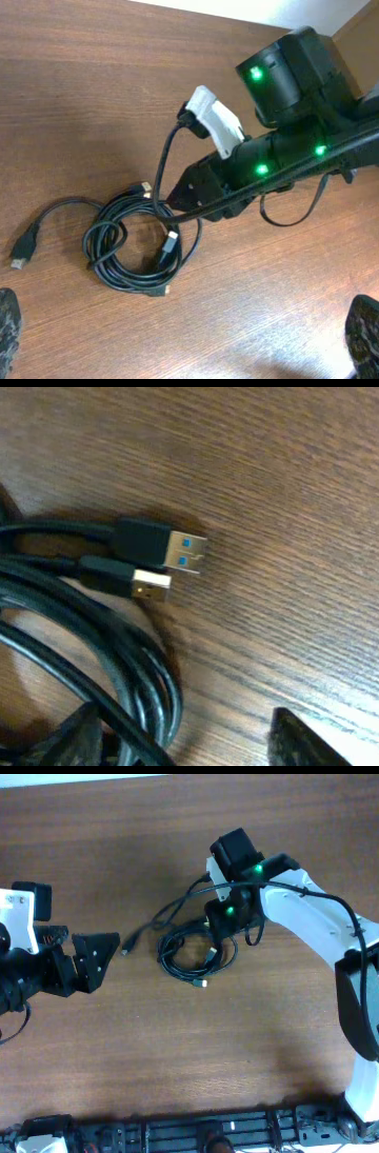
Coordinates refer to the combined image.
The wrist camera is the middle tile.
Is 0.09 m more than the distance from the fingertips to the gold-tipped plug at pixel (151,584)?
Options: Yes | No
Yes
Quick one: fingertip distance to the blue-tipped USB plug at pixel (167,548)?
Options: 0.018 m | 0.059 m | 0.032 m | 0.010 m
0.059 m
